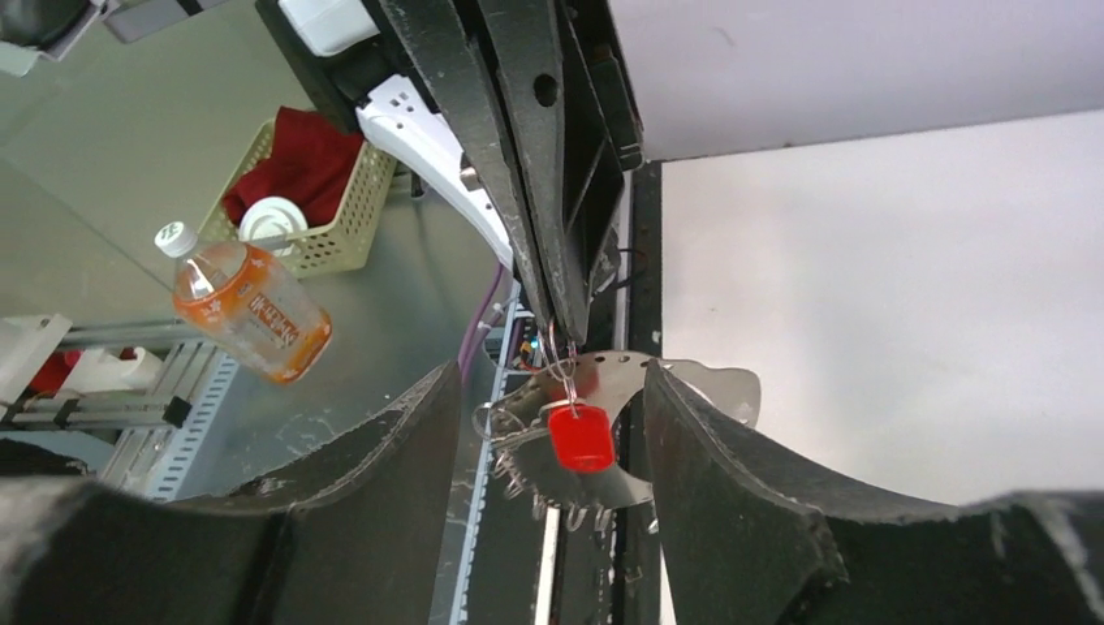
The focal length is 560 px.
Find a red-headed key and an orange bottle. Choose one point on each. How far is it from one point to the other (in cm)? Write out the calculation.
Red-headed key: at (581, 432), depth ≈ 20.1 cm
Orange bottle: at (240, 296), depth ≈ 53.4 cm
Difference in the image plane ≈ 31.7 cm
Depth difference = 53.4 - 20.1 = 33.3 cm
Straight-line distance = sqrt(difference in the image plane^2 + depth difference^2) = sqrt(31.7^2 + 33.3^2) = 46.0 cm
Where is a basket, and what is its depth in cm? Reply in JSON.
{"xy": [331, 246], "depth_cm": 68.3}
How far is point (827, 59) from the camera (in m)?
0.635
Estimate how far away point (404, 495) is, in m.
0.095
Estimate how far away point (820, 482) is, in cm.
7.5
